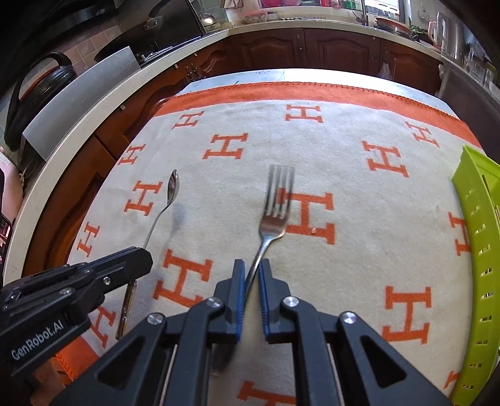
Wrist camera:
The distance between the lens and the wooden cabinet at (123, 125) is 32 cm.
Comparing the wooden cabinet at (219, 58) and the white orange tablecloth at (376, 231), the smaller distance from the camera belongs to the white orange tablecloth.
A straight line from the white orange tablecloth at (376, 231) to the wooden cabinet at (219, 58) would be 87 cm long.
